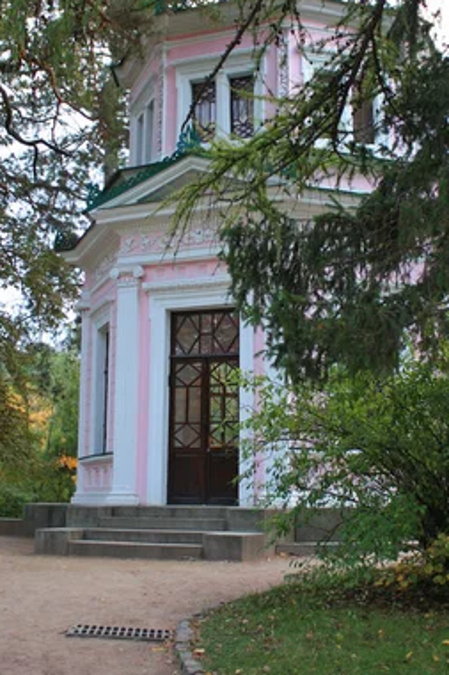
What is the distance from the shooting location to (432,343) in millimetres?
5104

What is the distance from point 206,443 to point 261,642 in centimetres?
792

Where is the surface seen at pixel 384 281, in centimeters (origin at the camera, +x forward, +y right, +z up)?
(535, 92, 32)

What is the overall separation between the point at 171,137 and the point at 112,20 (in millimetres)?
3768

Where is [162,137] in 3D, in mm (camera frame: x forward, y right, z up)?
(15996, -1076, 3456)

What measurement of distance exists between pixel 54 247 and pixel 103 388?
2937 mm

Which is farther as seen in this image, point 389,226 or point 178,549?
point 178,549

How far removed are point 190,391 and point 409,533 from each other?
7.87 meters

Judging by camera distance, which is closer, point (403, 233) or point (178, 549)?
point (403, 233)

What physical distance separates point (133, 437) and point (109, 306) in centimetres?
263

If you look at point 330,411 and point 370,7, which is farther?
point 330,411

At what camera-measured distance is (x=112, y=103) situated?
14401 mm

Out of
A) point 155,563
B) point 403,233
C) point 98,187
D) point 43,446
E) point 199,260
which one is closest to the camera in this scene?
point 403,233

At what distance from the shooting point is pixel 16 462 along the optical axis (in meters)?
17.6

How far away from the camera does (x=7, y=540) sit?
619 inches

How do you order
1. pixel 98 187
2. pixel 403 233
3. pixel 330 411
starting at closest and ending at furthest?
pixel 403 233
pixel 330 411
pixel 98 187

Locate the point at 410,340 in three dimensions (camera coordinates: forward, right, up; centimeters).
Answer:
(531, 106, -1)

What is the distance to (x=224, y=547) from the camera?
11646 millimetres

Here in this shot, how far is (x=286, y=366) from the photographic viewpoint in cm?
520

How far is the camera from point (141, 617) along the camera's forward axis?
7818 millimetres

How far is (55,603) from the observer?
8.49 m

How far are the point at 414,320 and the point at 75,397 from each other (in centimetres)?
2275

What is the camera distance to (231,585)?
9462 mm
